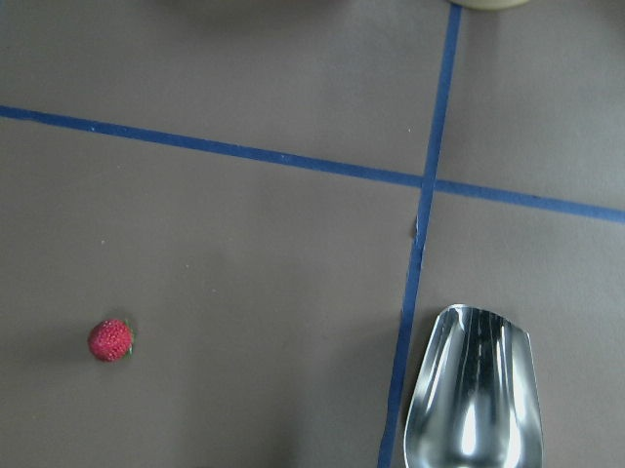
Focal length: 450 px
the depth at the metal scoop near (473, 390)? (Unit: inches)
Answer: About 13.2 inches
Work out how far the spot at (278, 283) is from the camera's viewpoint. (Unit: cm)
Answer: About 36.5 centimeters
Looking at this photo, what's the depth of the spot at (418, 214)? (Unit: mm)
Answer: About 369 millimeters
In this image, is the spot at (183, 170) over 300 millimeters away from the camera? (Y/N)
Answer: Y
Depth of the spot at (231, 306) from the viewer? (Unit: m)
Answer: About 0.364 meters
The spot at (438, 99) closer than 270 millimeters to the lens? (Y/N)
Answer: N
